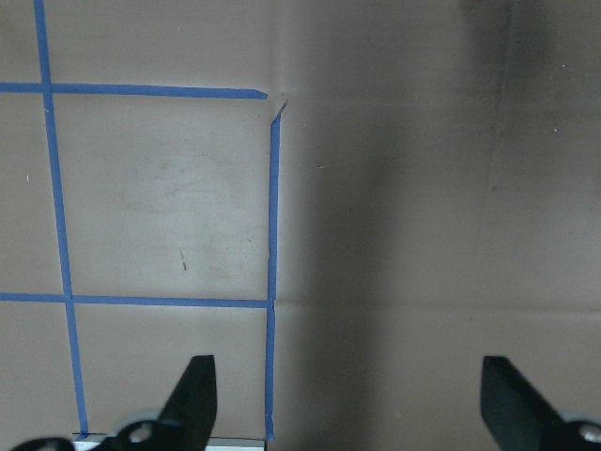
viewer distance to the point at x=494, y=285 (meters) ... 0.51
the point at x=516, y=408 z-depth (meters) ... 0.12
the point at x=224, y=111 range from camera (meters) ... 0.46
camera-to-point at x=253, y=241 distance (meters) ... 0.50
depth to the point at x=565, y=389 (meters) ... 0.55
lens-to-point at x=343, y=265 distance (meters) ... 0.50
